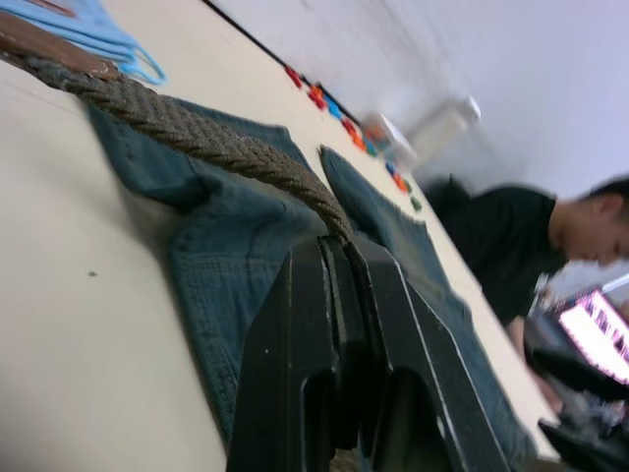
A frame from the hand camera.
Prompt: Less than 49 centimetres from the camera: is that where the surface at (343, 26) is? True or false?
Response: false

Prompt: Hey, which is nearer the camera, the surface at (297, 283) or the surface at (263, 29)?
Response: surface at (297, 283)

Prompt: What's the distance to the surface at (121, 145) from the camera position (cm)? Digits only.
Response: 22.0

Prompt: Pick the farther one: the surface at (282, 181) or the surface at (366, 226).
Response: surface at (366, 226)

